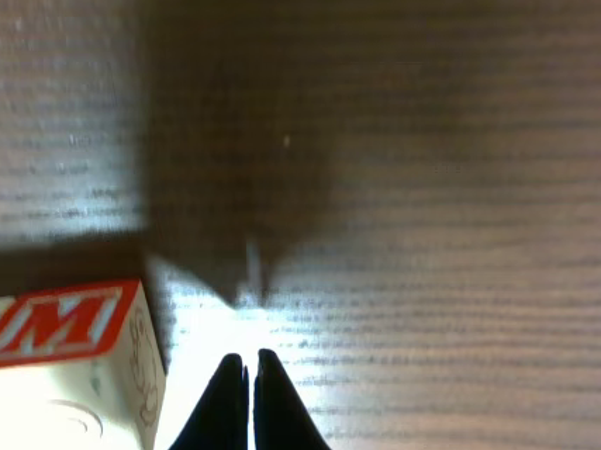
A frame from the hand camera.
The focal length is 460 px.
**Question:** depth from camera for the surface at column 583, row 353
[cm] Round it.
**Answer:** It's 13 cm away.

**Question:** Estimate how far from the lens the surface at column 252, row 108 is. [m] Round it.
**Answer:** The depth is 0.09 m.

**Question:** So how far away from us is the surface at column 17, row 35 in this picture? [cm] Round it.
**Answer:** Somewhere near 8 cm.

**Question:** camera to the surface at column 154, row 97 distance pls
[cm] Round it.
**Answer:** It's 9 cm away.

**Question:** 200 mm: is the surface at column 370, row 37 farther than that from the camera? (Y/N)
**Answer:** N

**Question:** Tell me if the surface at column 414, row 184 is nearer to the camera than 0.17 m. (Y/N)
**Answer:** Y

